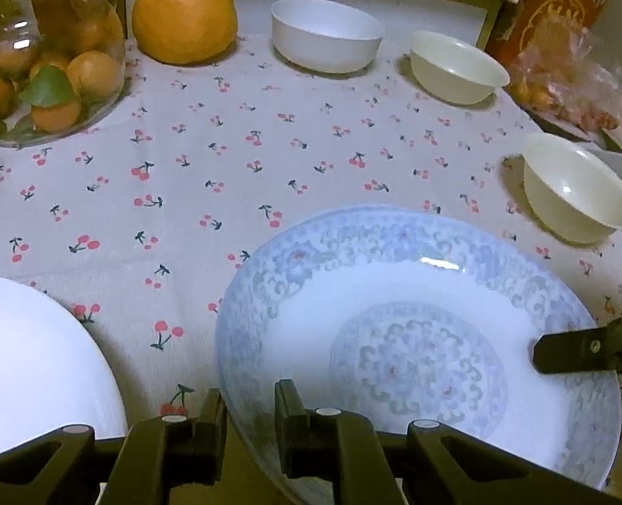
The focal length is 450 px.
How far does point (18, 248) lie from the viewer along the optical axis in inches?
8.29

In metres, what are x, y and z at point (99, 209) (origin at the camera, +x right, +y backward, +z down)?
(-0.121, -0.237, -0.027)

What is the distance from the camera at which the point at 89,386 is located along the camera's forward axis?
0.489 ft

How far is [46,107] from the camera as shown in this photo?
0.254 metres

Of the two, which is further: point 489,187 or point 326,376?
point 489,187

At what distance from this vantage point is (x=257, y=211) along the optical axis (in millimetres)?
262

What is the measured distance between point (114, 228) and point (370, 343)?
0.490ft

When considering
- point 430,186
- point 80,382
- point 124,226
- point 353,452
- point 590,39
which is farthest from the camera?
point 590,39

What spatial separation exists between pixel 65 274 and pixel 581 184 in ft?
1.297

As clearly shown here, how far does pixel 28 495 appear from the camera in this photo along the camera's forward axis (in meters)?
0.054

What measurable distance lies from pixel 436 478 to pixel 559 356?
0.137m

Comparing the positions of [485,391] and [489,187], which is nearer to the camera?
[485,391]

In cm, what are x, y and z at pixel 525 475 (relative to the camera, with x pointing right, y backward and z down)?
(4.2, -7.0, 4.0)

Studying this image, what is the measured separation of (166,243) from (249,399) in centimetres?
11.2

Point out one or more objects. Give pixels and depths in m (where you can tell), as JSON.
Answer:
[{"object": "cherry-print tablecloth", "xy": [192, 172], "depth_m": 0.273}, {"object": "large orange citrus fruit", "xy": [186, 15], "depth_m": 0.324}, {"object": "white bowl", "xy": [327, 36]}, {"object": "blue-patterned plate", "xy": [423, 340], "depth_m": 0.204}, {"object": "cream bowl", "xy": [456, 66]}]

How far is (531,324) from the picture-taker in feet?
0.683

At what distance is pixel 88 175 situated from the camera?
0.831 feet

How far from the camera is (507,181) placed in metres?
0.345
